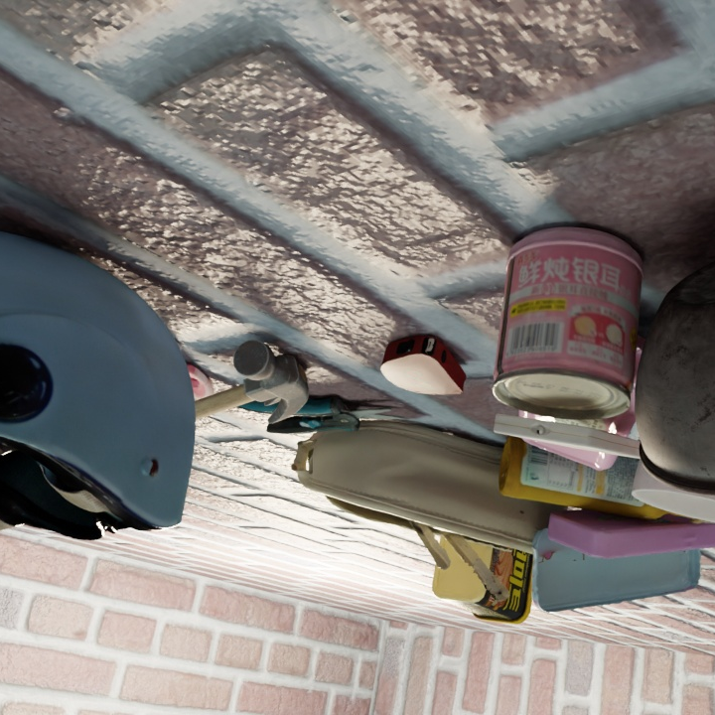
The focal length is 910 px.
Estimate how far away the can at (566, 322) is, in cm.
44.2
